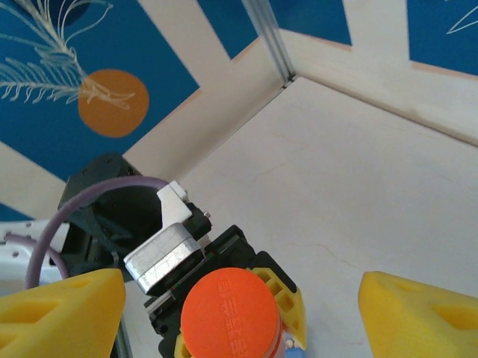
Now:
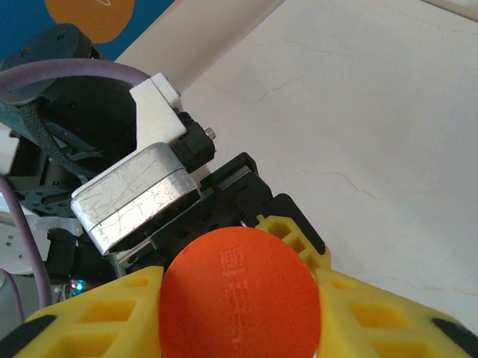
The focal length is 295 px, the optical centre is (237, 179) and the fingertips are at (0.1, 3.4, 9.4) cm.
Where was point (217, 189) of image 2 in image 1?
[216, 253]
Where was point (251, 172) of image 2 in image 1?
[239, 238]
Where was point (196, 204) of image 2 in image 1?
[202, 263]
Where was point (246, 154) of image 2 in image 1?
[235, 226]
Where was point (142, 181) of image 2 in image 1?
[167, 246]
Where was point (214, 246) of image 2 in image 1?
[214, 280]
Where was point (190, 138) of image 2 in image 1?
[195, 218]
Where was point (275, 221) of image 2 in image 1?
[259, 271]
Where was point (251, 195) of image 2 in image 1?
[240, 254]
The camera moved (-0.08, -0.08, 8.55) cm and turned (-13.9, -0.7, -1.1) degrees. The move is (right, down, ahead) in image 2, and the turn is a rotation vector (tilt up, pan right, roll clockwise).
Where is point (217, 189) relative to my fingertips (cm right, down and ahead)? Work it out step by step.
In image 1: (216, 253)
Lens distortion: small
With the camera's turn undone = (216, 253) rotated by (13.9, 0.7, 1.1) degrees = (220, 180)
Shift in y = 180 - 189 = -9 px, too small to triangulate
Depth ≈ 17.3 cm
Right of the camera = (x - centre x) * depth / focal length = (217 - 237) * 17.3 / 295 = -1.2 cm
Down from the camera = (y - centre y) * depth / focal length = (189 - 179) * 17.3 / 295 = 0.6 cm
Offset = (right, down, depth) - fingertips = (-1.2, 0.6, 17.3) - (0.1, 3.4, 9.4) = (-1.3, -2.8, 7.9) cm
Between the fingers? no
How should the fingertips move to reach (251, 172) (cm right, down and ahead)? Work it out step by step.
In image 1: (239, 238)
Lens distortion: small
With the camera's turn undone = (239, 238) rotated by (13.9, 0.7, 1.1) degrees = (242, 166)
Shift in x = 242 - 251 = -9 px, too small to triangulate
Depth ≈ 17.3 cm
Right of the camera = (x - centre x) * depth / focal length = (251 - 237) * 17.3 / 295 = 0.8 cm
Down from the camera = (y - centre y) * depth / focal length = (172 - 179) * 17.3 / 295 = -0.4 cm
Offset = (right, down, depth) - fingertips = (0.8, -0.4, 17.3) - (0.1, 3.4, 9.4) = (0.7, -3.8, 7.9) cm
Between the fingers? no
